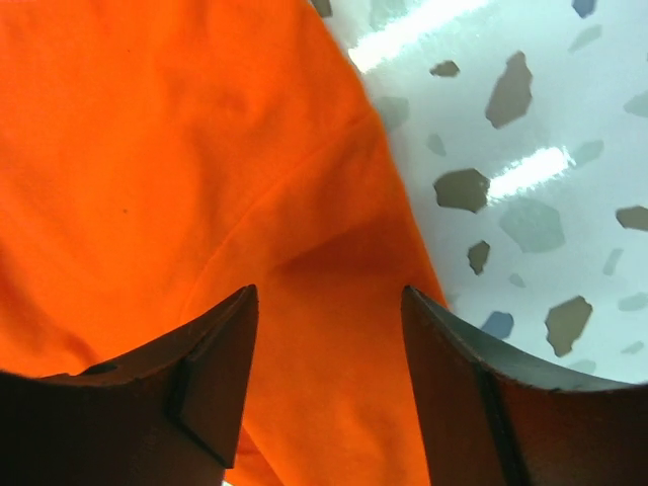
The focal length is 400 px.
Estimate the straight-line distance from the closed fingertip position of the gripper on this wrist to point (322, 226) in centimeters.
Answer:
2.7

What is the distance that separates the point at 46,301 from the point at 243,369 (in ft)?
0.43

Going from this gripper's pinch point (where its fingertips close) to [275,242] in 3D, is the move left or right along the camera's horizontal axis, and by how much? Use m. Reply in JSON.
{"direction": "left", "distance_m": 0.020}

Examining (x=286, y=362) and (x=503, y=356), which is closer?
(x=503, y=356)

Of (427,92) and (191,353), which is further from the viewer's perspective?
(427,92)

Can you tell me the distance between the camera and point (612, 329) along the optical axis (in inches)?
5.84

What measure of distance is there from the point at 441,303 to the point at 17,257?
0.19 m

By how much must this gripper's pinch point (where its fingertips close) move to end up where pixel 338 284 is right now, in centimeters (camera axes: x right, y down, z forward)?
(0.4, -0.4, 0.8)

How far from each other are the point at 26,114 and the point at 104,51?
47 mm

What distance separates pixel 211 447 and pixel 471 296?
10.8 centimetres

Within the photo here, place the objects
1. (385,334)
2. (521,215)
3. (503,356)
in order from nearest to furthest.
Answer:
(503,356) < (521,215) < (385,334)

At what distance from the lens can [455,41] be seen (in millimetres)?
126

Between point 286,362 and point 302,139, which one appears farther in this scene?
point 286,362

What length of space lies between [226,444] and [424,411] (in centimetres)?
5.5

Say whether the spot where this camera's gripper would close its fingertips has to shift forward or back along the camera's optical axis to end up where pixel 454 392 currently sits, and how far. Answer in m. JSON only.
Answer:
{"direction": "back", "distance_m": 0.064}

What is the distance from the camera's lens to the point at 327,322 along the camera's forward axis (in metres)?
0.16

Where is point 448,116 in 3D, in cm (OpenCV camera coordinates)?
(3.9, -4.5, 13.4)

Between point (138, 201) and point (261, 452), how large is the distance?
0.410 feet

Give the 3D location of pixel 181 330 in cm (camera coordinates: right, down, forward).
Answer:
(-3.7, 2.0, 9.9)

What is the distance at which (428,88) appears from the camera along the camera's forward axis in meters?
0.13

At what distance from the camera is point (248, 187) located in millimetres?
151

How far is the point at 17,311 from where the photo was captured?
193mm

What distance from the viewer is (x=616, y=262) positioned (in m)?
0.14

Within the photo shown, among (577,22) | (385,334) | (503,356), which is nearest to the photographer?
(503,356)

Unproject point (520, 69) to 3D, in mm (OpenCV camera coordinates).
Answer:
(60, -57, 125)

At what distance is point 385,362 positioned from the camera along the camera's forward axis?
0.17 metres

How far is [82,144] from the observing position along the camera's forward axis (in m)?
0.16
